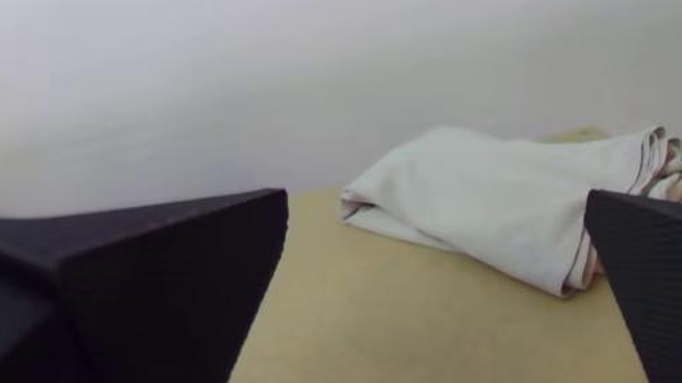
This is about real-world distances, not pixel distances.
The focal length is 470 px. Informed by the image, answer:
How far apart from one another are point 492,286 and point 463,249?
0.147ft

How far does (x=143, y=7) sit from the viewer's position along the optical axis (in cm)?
60.6

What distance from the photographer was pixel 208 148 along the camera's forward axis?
67.8 cm

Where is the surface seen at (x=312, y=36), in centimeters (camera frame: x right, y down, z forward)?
(-4.1, -20.3, 60.1)

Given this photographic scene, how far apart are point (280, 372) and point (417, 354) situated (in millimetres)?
91

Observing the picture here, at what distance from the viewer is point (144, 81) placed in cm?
64.9

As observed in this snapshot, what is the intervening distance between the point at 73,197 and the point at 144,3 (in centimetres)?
36.9

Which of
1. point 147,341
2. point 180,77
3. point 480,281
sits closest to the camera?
point 147,341

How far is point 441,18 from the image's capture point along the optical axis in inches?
22.64

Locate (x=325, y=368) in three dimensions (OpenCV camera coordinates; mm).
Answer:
(-15, 116, 294)

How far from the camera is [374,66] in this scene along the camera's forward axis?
0.609m

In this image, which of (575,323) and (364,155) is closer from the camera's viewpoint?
(575,323)

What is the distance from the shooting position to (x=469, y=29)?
577mm

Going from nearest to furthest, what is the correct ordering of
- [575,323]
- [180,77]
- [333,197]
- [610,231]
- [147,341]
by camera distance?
[147,341] < [610,231] < [575,323] < [333,197] < [180,77]

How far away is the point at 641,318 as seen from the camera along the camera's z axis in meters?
0.076

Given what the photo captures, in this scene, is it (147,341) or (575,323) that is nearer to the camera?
(147,341)

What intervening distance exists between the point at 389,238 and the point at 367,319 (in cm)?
11.4

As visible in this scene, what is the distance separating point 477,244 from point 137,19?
559mm

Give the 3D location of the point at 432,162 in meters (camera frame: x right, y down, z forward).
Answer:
(0.085, -0.027, 0.438)

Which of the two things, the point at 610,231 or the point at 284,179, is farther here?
the point at 284,179

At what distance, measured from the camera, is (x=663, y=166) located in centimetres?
29.6

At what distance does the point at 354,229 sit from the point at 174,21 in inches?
15.50

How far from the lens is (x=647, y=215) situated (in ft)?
0.235
